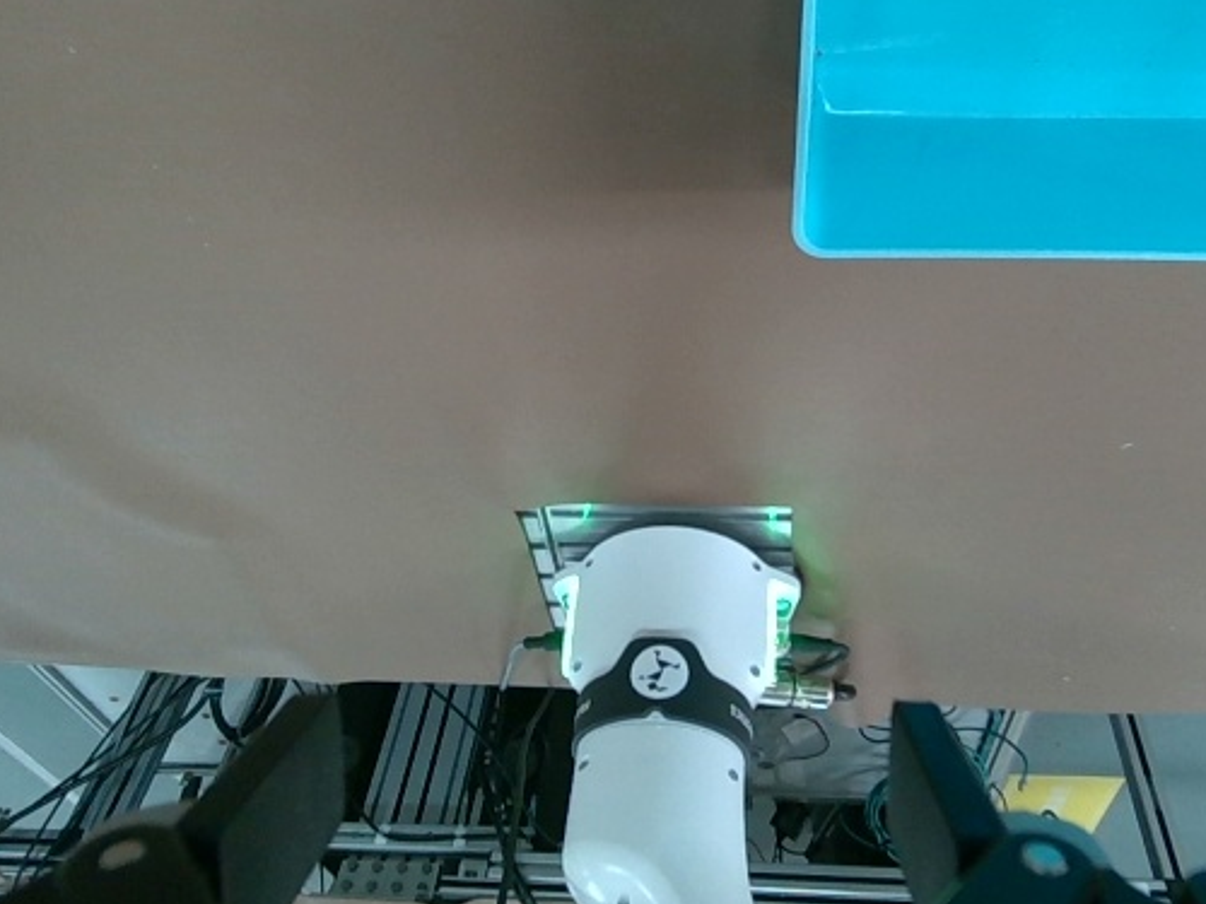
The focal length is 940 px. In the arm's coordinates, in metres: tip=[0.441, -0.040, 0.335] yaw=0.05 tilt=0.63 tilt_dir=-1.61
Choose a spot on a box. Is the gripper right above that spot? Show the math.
Box: pixel (1067, 186)
Spot straight below the gripper: (698, 5)
Error right in the picture ~ 0.161 m
Error up in the picture ~ -0.055 m
Picture right, in the arm's axes = (cos(yaw), sin(yaw)) = (cos(0.05), sin(0.05)) = (0.999, 0.050)
Picture up, in the arm's axes = (-sin(yaw), cos(yaw)) = (-0.050, 0.999)
Move = error right * picture right + error up * picture up = 0.161 * (0.999, 0.050) + (-0.055) * (-0.050, 0.999) = (0.164, -0.047) m
Target = tip + move = (0.441, -0.040) + (0.164, -0.047) = (0.605, -0.087) m
Length of the move = sqrt(0.164**2 + (-0.047)**2) = 0.171 m
Lined up (within 0.02 m)? 0.171 >= 0.02, so no
